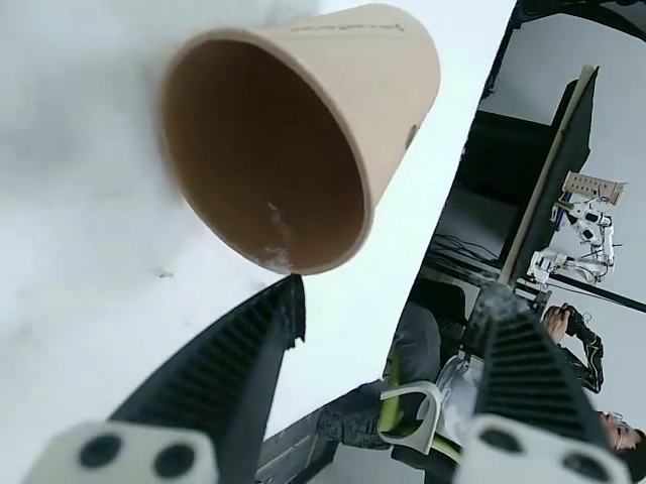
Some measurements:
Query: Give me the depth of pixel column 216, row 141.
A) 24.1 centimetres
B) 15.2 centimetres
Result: B
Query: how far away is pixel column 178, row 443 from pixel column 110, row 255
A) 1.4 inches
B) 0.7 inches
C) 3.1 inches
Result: C
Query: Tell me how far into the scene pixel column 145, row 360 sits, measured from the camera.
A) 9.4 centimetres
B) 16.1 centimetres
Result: B
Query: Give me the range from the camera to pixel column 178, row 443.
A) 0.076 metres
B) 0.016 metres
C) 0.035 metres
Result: A
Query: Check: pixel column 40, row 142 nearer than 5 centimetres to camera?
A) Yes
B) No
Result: B
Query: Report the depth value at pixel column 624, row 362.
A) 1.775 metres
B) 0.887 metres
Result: A
